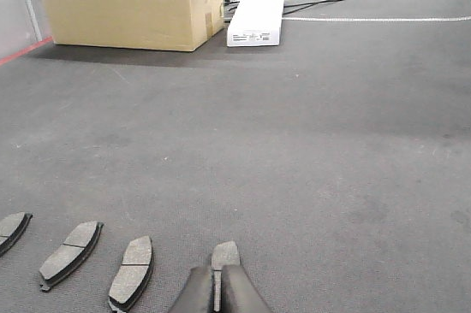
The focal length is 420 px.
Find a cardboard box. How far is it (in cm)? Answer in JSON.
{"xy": [154, 25], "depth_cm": 113.3}
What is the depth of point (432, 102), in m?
0.789
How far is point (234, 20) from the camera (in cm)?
119.1
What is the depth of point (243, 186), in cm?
60.8
